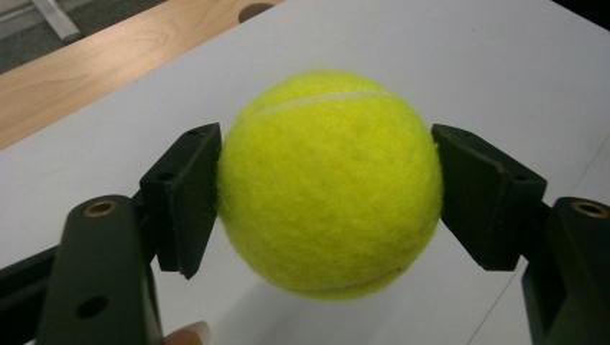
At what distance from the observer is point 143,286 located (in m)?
0.053

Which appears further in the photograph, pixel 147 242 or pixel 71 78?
pixel 71 78

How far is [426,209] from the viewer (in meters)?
0.068

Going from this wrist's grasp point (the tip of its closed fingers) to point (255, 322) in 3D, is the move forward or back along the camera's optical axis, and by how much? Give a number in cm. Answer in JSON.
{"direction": "forward", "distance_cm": 7.0}

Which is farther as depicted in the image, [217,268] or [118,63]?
[118,63]

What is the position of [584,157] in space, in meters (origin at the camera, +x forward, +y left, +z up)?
(0.249, -0.225, 0.012)

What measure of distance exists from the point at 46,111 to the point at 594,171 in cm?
44.8

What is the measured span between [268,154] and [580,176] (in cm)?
28.4

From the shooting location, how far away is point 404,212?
2.48 inches

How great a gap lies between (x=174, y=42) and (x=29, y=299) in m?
0.298

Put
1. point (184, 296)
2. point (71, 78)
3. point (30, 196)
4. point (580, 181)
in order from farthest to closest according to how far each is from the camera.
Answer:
point (71, 78)
point (580, 181)
point (30, 196)
point (184, 296)

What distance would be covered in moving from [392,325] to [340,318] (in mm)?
31

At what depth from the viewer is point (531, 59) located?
297 mm

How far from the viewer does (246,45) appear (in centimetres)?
28.0

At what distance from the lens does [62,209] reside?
0.661 ft

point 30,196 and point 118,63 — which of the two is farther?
point 118,63

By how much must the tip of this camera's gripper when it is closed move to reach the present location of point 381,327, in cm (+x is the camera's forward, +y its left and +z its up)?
(7.4, -4.0, -9.5)

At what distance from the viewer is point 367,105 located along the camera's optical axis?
66mm

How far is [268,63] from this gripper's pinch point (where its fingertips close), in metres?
0.190

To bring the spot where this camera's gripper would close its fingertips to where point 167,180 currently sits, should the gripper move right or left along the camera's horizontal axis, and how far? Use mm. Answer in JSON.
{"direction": "left", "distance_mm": 37}

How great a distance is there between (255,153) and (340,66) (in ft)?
0.760

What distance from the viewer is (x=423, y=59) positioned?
28.7 centimetres

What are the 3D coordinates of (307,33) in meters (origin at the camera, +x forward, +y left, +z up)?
(0.292, -0.002, 0.130)

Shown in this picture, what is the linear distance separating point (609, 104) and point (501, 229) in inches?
12.07

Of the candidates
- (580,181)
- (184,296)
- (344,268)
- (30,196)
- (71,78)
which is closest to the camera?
(344,268)

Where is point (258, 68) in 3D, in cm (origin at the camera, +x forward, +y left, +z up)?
(26.8, 4.0, 9.0)

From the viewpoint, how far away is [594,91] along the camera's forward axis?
0.281m
